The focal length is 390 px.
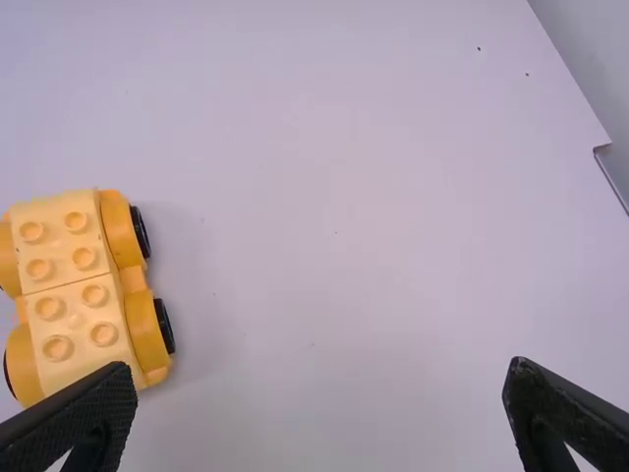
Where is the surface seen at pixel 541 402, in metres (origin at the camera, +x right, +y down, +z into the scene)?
(0.047, 0.034, 0.079)

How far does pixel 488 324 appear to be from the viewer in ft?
0.79

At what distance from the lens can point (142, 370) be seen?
0.16 metres

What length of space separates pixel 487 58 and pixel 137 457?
372 mm

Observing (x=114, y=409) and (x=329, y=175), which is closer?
(x=114, y=409)

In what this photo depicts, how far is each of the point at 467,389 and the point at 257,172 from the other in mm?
177

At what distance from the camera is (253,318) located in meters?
0.20

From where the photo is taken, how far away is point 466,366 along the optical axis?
0.23 metres

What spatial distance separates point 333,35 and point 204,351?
23.8 cm

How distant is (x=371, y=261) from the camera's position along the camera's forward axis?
9.16 inches

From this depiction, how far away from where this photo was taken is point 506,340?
0.24 metres

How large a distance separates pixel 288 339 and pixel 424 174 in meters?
0.14

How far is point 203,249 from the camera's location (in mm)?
209

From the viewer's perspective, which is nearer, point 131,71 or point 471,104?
point 131,71

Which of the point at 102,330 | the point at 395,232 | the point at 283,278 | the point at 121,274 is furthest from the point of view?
the point at 395,232

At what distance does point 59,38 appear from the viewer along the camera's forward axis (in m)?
0.23

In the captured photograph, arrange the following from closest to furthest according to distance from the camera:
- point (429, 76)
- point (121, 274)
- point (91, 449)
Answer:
point (91, 449) → point (121, 274) → point (429, 76)

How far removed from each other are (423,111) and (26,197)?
255 mm

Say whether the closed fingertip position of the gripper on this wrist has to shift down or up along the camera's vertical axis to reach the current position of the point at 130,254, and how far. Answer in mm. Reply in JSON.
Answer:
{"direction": "up", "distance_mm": 29}

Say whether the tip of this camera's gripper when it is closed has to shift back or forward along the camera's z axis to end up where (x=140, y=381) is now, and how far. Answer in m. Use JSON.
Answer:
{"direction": "forward", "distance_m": 0.063}

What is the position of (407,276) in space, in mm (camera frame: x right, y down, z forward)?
(56, 22, 236)

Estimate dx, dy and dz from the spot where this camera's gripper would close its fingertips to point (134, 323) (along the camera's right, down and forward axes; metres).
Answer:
(-0.075, -0.001, 0.063)

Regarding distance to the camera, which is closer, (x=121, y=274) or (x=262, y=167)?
(x=121, y=274)

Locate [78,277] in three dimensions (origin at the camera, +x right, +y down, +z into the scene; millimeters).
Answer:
(-95, 15, 154)

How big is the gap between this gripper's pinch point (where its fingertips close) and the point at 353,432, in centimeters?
12.3

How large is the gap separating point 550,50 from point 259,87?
0.28 metres

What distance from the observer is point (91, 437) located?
0.08 meters
